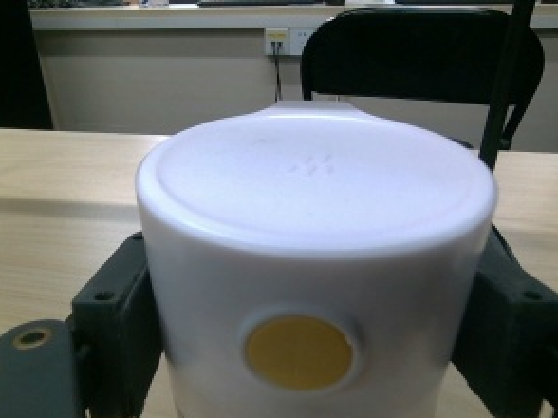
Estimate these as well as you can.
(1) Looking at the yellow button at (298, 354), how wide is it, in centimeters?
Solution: ~1.6 cm
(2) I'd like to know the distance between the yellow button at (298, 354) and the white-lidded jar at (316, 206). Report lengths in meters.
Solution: ~0.022 m
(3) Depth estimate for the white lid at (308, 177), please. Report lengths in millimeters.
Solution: ~68 mm
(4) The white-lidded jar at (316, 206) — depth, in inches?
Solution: ~2.4 in
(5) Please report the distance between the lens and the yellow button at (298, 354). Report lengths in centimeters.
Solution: ~6.1 cm
